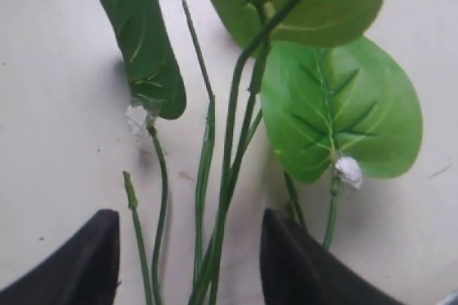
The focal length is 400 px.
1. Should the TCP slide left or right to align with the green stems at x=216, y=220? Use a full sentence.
Compared with the jaws, the green stems at x=216, y=220 are off to the right.
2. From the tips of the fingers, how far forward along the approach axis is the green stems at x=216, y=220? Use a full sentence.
The approach-axis offset between the TCP and the green stems at x=216, y=220 is 8.9 cm.
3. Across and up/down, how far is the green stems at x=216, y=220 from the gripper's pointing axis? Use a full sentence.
The sideways and vertical offset from the gripper's axis to the green stems at x=216, y=220 is 1.4 cm to the right and 5.3 cm down.
